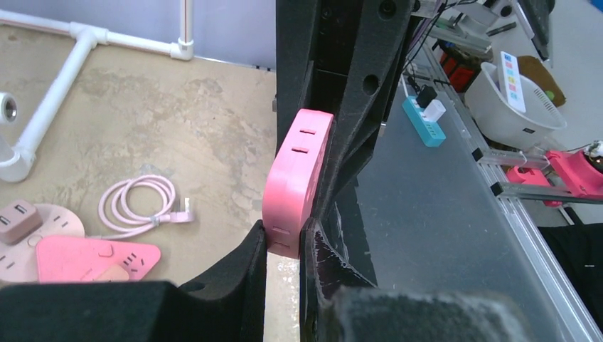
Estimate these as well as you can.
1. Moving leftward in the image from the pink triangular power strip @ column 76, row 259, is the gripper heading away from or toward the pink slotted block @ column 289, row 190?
away from
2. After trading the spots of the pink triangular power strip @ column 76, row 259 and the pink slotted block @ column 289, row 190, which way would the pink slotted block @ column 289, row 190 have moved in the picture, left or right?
left
